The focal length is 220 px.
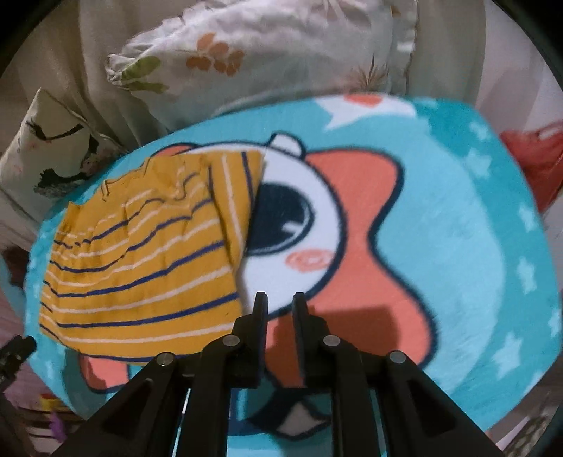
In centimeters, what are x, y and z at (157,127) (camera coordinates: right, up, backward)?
(-26.1, 24.7, -36.9)

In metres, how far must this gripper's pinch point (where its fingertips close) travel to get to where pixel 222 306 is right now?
0.055

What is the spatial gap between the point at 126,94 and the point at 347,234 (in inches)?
17.41

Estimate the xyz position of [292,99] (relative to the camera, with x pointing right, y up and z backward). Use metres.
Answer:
(0.024, 0.226, -0.290)

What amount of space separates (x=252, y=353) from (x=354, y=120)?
29.2 centimetres

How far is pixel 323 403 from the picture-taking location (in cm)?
13.5

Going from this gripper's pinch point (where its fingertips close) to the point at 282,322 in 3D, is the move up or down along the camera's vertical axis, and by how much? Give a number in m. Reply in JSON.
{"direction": "down", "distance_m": 0.030}

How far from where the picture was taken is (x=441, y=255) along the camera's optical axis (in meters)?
0.160

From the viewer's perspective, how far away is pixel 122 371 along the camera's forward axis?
0.553ft

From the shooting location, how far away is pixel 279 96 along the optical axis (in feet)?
0.927

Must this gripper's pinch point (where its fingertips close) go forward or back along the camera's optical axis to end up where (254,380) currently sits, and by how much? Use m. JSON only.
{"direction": "back", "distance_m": 0.060}

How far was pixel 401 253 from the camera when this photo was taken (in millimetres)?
171

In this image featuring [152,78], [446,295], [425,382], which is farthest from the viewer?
[152,78]

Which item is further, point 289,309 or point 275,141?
point 275,141

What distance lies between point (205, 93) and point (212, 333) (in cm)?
32.8

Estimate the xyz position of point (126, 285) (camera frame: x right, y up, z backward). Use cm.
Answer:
(-15.3, -4.5, -17.8)

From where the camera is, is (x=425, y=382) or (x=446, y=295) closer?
(x=425, y=382)

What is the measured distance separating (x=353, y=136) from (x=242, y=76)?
0.181 meters

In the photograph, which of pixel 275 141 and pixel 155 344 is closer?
pixel 155 344

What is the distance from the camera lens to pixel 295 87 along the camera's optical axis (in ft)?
0.879

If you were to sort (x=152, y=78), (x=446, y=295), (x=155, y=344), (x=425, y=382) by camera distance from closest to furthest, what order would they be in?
(x=425, y=382)
(x=446, y=295)
(x=155, y=344)
(x=152, y=78)

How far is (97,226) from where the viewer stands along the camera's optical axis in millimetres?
206

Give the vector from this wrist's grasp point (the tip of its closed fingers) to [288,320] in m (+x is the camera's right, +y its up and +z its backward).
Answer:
(0.008, -0.028, -0.040)

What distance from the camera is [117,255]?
196 millimetres

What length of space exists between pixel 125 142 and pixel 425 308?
1.987ft

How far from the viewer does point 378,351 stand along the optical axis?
0.143 metres

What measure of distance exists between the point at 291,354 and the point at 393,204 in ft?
0.553
